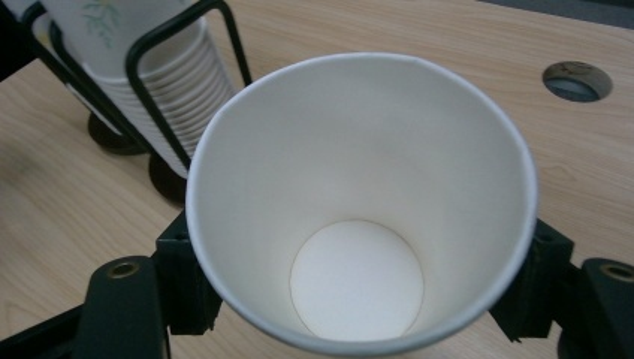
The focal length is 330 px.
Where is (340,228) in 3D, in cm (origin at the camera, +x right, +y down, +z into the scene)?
(0.9, 1.9, 12.9)

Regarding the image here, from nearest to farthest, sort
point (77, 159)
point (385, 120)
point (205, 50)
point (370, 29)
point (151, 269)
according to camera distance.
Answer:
point (151, 269) → point (385, 120) → point (205, 50) → point (77, 159) → point (370, 29)

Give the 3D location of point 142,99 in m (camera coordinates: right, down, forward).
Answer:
(-0.088, -0.041, 0.165)

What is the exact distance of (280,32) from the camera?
1.182ft

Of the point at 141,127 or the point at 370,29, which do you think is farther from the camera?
the point at 370,29

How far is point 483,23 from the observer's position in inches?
12.70

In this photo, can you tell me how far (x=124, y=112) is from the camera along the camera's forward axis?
7.80 inches

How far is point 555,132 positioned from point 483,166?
0.22 metres

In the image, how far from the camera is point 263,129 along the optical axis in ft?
0.28

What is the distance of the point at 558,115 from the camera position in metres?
0.25

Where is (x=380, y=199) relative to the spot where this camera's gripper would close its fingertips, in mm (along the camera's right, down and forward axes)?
(14, 1, 2)

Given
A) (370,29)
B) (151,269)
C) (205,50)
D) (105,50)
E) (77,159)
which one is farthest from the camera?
(370,29)

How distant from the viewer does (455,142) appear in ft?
0.27

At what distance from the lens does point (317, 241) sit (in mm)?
127

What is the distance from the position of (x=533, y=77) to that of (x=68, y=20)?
0.33 m

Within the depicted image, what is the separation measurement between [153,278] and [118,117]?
0.662 ft

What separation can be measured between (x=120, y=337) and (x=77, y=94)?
0.28 m

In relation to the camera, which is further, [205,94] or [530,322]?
[205,94]

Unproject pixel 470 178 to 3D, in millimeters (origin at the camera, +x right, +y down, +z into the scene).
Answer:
(38, 0, 80)

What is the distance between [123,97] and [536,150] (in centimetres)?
27.7

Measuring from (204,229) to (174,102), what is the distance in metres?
0.14

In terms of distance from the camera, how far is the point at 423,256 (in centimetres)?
10.6

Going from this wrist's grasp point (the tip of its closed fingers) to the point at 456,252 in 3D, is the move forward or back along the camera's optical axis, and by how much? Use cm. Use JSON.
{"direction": "back", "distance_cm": 2.7}

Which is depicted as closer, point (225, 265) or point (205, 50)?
point (225, 265)

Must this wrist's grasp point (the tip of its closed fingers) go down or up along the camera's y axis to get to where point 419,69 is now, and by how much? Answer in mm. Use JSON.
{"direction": "up", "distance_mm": 33}

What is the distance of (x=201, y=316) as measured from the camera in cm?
7.2

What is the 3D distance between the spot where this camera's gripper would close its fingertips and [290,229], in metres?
0.02
